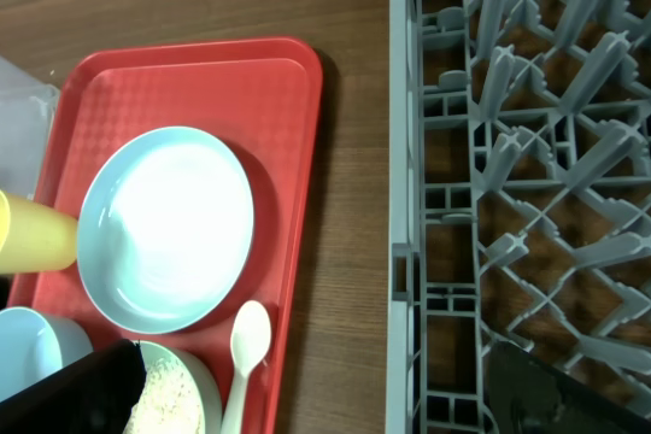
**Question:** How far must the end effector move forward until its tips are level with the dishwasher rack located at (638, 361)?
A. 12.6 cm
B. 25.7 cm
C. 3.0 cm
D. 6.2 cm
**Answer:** D

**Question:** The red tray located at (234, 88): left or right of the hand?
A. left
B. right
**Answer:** A

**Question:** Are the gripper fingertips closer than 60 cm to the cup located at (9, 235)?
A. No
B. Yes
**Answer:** B

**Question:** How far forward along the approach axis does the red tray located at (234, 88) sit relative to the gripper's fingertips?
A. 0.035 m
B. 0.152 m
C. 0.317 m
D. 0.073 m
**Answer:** C

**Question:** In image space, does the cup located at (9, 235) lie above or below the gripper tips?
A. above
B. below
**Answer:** A

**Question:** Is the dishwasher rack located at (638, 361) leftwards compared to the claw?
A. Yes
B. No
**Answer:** B

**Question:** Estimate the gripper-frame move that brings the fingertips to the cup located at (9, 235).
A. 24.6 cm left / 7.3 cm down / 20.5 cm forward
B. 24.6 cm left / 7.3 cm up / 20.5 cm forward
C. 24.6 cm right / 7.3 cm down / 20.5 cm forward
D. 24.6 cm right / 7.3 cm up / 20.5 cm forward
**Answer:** A

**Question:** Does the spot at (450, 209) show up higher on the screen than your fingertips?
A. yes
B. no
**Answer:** A

